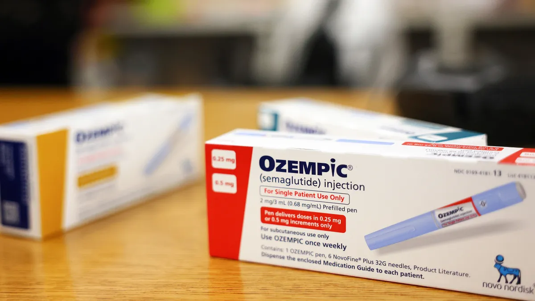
[INFO] farther one between the orange label on box at (x=96, y=176) and the red stripe on box at (x=227, y=203): the orange label on box
[INFO] the surface at (x=401, y=213) distance to camera: 0.36 meters
[INFO] depth reading for the red text box at (x=304, y=220): 0.38 meters
[INFO] distance from camera to the cardboard packaging at (x=355, y=122): 0.44 meters
[INFO] the surface at (x=261, y=208) camera range: 0.39 meters
[INFO] camera range to the surface at (x=491, y=195): 0.35 meters
